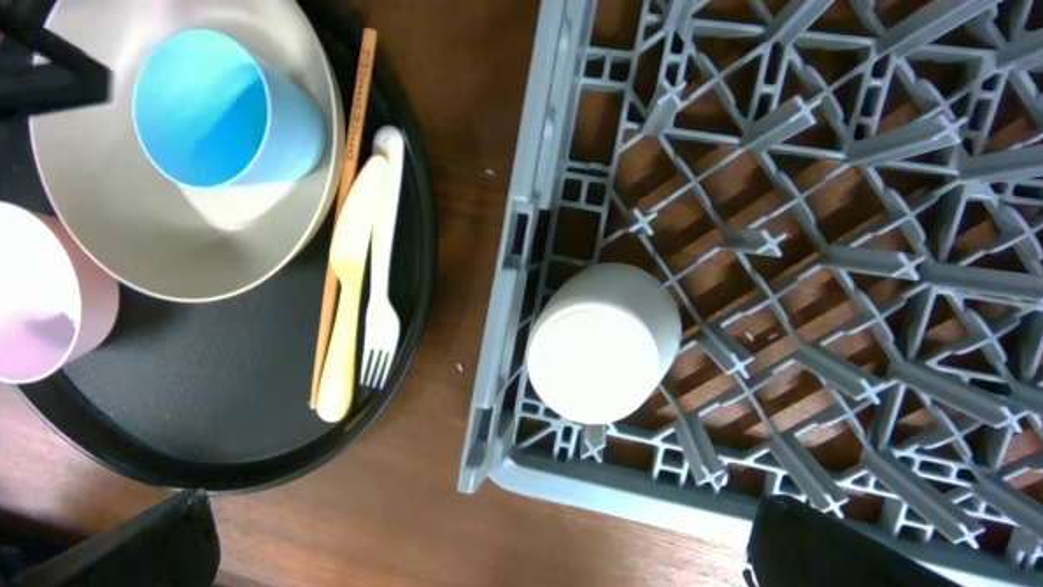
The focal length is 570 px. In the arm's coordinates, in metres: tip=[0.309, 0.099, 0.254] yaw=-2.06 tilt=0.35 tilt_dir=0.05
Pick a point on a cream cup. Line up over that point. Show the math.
Cream cup: at (603, 344)
Going straight down, the gripper lands at: (552, 348)
Gap right in the image ≈ 0.022 m
Gap up in the image ≈ 0.003 m
Image right, in the arm's axes = (cos(yaw), sin(yaw)) = (cos(-2.06), sin(-2.06)) = (-0.470, -0.883)
Image up, in the arm's axes = (-sin(yaw), cos(yaw)) = (0.883, -0.470)
Move = gap right × image right + gap up × image up = 0.022 × (-0.470, -0.883) + 0.003 × (0.883, -0.470) = (-0.008, -0.021) m
Goal = tip + move = (0.309, 0.099) + (-0.008, -0.021) = (0.301, 0.078) m
Length of the move = √((-0.008)² + (-0.021)²) = 0.022 m
Lined up already (within 0.02 m)? 0.022 ≥ 0.02, so no
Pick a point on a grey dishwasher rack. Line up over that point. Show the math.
Grey dishwasher rack: at (665, 491)
Going straight down, the gripper lands at: (552, 348)
Gap right in the image ≈ 0.062 m
Gap up in the image ≈ -0.101 m
Image right, in the arm's axes = (cos(yaw), sin(yaw)) = (cos(-2.06), sin(-2.06)) = (-0.470, -0.883)
Image up, in the arm's axes = (-sin(yaw), cos(yaw)) = (0.883, -0.470)
Move = gap right × image right + gap up × image up = 0.062 × (-0.470, -0.883) + (-0.101) × (0.883, -0.470) = (-0.118, -0.007) m
Goal = tip + move = (0.309, 0.099) + (-0.118, -0.007) = (0.191, 0.092) m
Length of the move = √((-0.118)² + (-0.007)²) = 0.118 m
Lined up already (within 0.02 m)? 0.118 ≥ 0.02, so no
